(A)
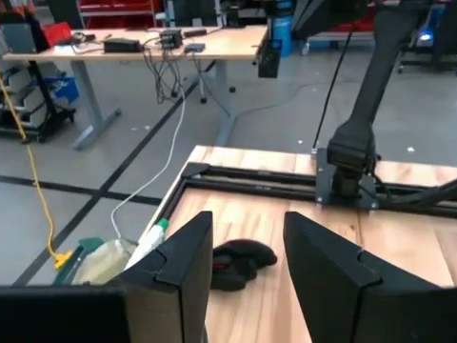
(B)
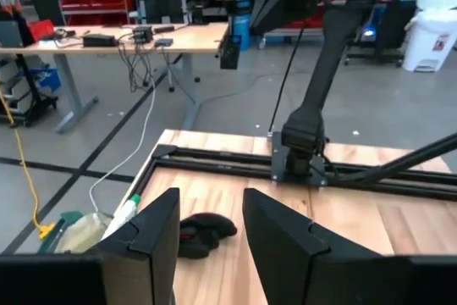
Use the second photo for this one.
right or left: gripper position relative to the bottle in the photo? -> right
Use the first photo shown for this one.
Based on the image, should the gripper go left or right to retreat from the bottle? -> right
